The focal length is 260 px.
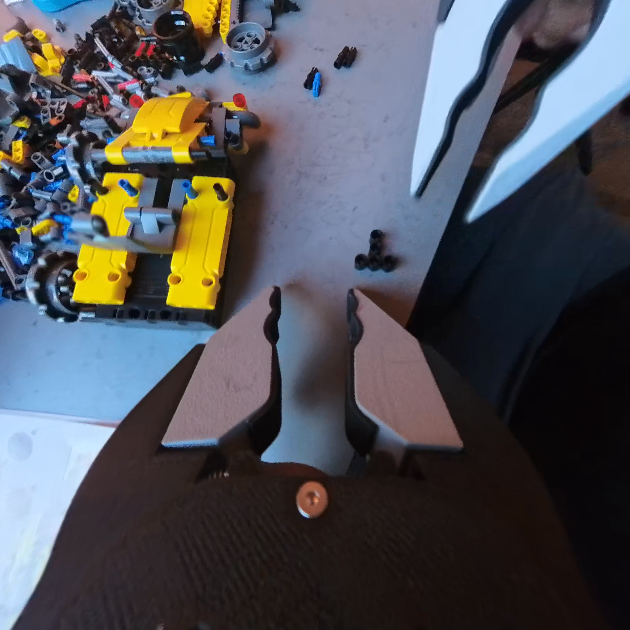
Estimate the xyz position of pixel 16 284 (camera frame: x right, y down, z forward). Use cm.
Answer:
(-19.0, -2.0, 16.8)

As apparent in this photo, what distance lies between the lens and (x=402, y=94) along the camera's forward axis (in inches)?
7.31

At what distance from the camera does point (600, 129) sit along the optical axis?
2.955 ft

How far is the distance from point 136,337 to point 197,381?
11.0 centimetres

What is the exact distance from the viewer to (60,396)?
15.5cm

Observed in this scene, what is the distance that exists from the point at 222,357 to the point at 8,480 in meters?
0.167

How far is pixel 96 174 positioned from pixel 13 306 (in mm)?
103

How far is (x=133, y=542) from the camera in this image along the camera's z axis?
45mm

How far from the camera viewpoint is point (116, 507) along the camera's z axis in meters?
0.052

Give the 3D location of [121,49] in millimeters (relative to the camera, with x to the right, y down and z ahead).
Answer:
(-156, -214, 213)

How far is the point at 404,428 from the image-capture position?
67 millimetres

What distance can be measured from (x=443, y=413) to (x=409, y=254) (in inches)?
4.33

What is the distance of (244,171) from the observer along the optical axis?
7.19 inches

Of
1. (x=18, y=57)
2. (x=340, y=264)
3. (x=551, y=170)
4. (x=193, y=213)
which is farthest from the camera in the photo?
(x=551, y=170)

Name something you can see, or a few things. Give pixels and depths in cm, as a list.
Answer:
- grey wheel hub (250, 46): 19.5 cm
- black pin (310, 80): 19.1 cm

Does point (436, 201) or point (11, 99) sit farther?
point (11, 99)

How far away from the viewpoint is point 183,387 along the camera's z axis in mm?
77

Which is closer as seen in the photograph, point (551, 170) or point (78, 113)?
point (78, 113)
